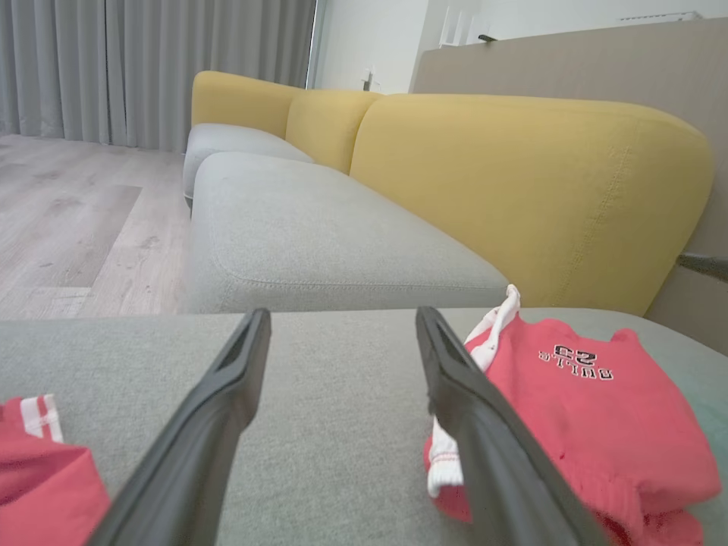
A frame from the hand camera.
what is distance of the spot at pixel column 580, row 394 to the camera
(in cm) 27.2 centimeters
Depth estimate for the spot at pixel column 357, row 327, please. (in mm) 350 millimeters
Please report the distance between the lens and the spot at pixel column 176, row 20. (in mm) 2706 millimeters
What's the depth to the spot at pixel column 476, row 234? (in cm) 86.2 centimeters
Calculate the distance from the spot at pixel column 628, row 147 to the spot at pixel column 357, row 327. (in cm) 57.4 centimeters
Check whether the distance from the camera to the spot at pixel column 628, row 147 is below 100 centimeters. yes
